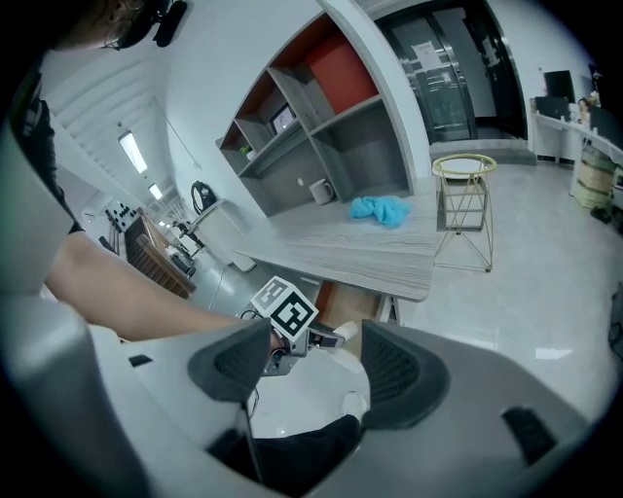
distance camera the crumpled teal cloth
From the viewpoint of this photo, the crumpled teal cloth is 34.0 cm away.
